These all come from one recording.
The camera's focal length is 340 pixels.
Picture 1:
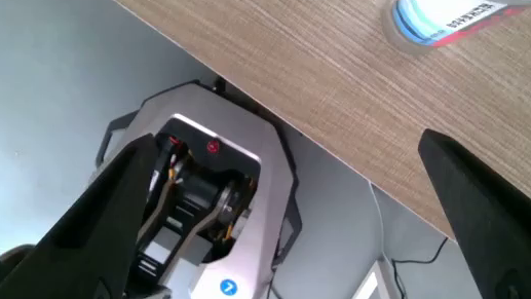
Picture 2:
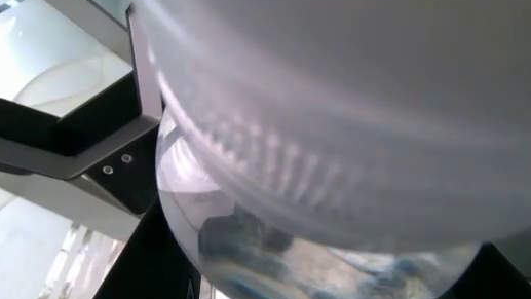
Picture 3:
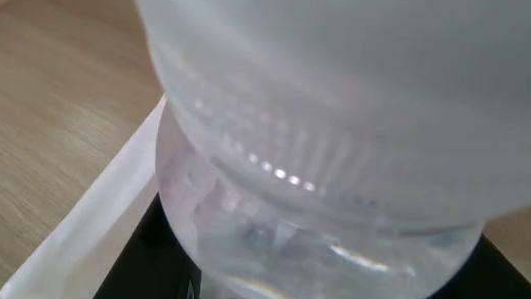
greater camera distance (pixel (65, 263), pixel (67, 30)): Pixel (67, 30)
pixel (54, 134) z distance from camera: 369 mm
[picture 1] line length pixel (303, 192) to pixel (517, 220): 930 mm
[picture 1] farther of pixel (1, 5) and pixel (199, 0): Pixel (1, 5)
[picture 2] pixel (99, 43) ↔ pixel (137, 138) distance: 813 mm
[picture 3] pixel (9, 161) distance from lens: 354 mm
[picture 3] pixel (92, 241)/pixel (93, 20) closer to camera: Pixel (92, 241)
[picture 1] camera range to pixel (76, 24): 1075 mm
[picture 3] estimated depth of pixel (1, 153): 361 mm
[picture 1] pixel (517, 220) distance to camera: 82 mm
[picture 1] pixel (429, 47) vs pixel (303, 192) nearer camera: Pixel (429, 47)
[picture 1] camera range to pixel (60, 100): 1134 mm
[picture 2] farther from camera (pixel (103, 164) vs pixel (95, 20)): Pixel (95, 20)
